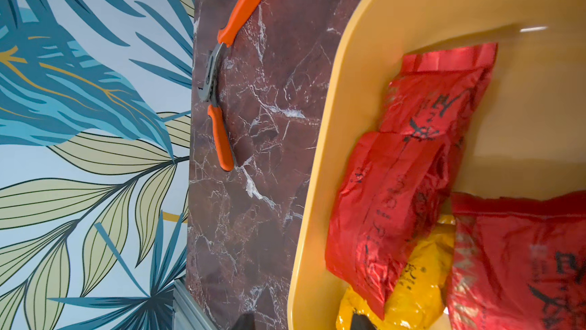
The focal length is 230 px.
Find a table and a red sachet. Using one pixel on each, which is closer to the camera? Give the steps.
Table: at (263, 171), depth ≈ 29.2 cm
Red sachet: at (385, 207), depth ≈ 12.5 cm
Depths: 12.5 < 29.2
Closer: red sachet
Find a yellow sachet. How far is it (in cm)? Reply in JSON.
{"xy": [414, 298], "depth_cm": 13.6}
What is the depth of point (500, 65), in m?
0.129
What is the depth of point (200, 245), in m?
0.440
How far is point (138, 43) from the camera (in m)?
0.425
